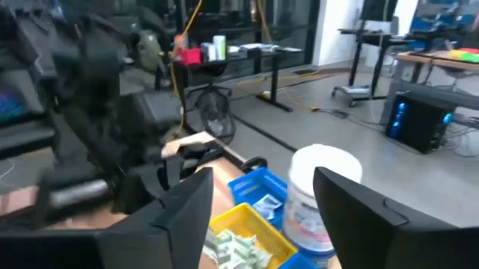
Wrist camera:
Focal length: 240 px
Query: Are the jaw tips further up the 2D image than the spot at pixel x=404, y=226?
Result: yes
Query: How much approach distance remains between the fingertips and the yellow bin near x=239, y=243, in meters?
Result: 0.253
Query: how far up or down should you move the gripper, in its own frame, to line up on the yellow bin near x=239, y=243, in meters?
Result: down 0.292
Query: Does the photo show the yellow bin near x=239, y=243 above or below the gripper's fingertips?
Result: below
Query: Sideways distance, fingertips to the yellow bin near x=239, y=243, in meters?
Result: left 0.019
